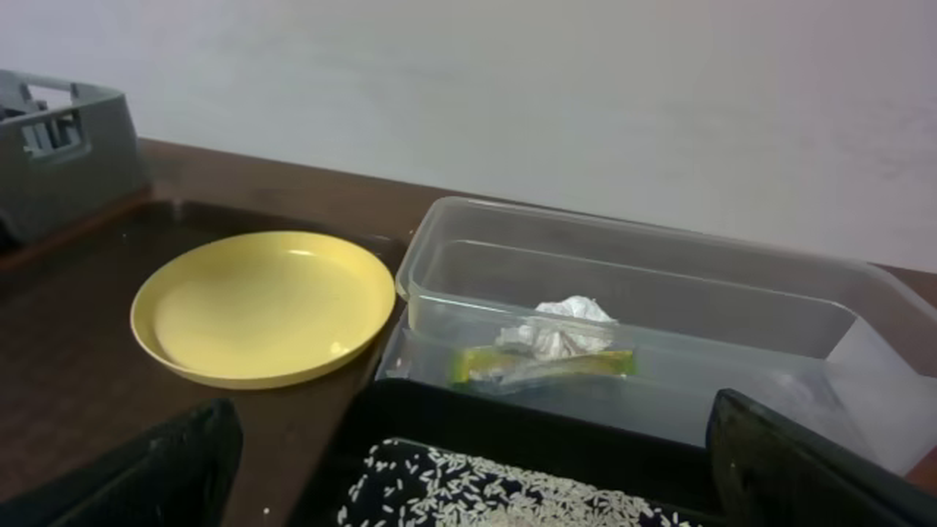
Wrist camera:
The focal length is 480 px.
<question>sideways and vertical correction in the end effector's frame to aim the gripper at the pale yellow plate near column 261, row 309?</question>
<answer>15.9 cm to the left and 11.5 cm down</answer>
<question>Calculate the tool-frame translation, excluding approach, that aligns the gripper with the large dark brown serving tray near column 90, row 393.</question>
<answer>23.1 cm to the left and 12.2 cm down</answer>
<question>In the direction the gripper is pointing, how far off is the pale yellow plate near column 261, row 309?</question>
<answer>~24.5 cm</answer>
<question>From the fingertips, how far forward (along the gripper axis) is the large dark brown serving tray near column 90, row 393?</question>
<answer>~15.6 cm</answer>
